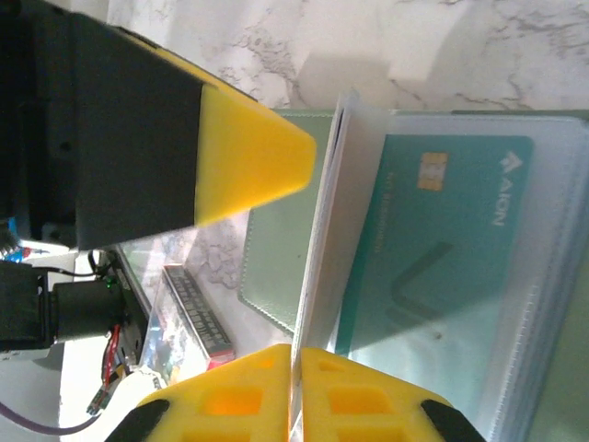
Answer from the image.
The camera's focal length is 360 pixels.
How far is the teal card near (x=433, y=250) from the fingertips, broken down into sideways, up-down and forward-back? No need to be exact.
Right 40 millimetres, then up 21 millimetres, then forward 23 millimetres.
